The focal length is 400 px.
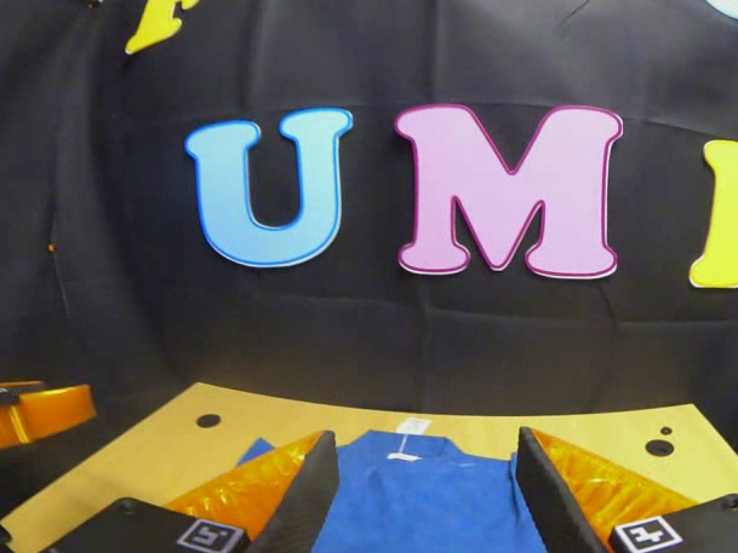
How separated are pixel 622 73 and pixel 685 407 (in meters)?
0.745

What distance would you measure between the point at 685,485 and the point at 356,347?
641 mm

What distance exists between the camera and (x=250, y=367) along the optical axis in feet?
2.608

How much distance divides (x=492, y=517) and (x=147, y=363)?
0.849 meters

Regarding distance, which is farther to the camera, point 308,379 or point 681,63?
point 308,379

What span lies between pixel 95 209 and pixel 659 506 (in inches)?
40.43

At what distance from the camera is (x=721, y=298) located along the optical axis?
491mm

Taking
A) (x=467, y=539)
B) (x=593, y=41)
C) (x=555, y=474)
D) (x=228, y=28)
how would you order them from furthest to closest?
1. (x=228, y=28)
2. (x=593, y=41)
3. (x=467, y=539)
4. (x=555, y=474)

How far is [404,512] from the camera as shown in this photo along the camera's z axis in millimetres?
433

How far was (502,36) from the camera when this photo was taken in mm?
491

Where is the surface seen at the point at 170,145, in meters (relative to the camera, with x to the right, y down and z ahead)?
(-0.416, -0.299, 0.682)

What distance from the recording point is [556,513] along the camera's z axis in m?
0.089

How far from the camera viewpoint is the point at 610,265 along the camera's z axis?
1.777 feet

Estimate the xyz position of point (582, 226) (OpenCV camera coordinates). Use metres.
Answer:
(0.331, -0.090, 0.539)

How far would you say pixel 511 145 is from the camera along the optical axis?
53.8 cm

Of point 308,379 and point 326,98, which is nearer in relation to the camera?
point 326,98

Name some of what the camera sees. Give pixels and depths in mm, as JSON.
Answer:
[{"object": "single white tag", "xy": [411, 427], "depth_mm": 669}]

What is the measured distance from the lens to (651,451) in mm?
464
